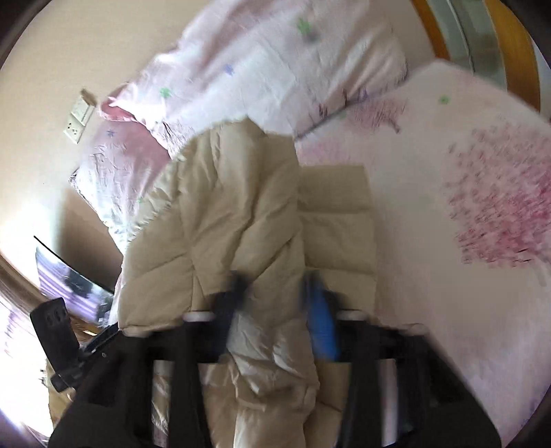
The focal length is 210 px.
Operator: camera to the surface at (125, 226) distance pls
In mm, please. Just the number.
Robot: 490
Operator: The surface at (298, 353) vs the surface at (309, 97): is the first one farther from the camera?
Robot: No.
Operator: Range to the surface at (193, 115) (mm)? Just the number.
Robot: 324
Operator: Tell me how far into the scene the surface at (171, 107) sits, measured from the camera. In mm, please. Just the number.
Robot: 305
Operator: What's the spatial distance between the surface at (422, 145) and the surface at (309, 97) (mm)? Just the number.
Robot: 191
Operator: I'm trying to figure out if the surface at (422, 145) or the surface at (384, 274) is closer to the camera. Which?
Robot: surface at (384, 274)
